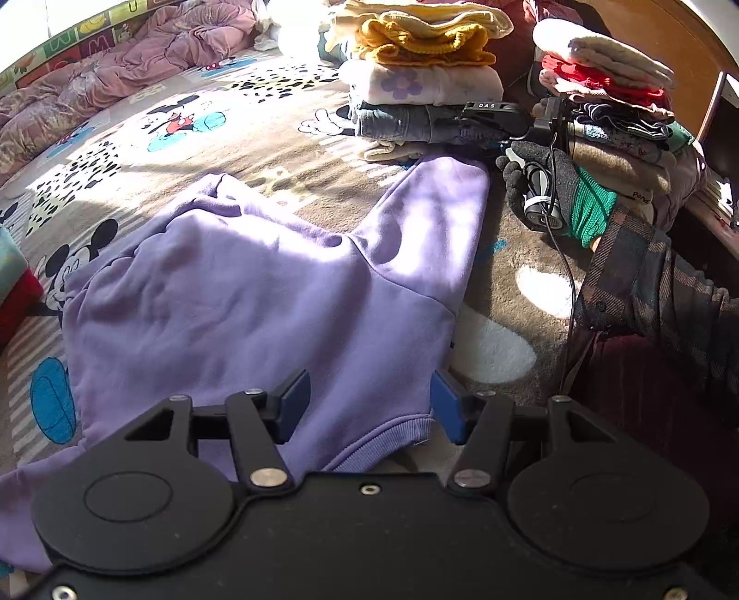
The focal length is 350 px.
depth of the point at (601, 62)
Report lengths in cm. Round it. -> 32 cm
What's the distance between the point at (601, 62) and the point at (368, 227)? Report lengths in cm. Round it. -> 42 cm
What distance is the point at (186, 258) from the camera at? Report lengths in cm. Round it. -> 35 cm
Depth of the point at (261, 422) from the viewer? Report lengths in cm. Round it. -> 8 cm
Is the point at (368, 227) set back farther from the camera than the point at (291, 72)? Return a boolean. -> false
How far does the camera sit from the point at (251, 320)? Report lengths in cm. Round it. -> 31 cm
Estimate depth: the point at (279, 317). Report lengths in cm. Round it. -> 32 cm
